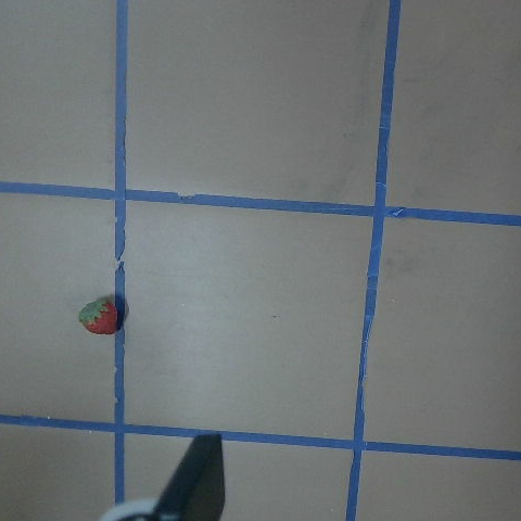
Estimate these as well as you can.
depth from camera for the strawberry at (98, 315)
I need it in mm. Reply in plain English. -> It's roughly 465 mm from the lens.
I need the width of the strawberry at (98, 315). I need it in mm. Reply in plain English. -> The strawberry at (98, 315): about 33 mm.
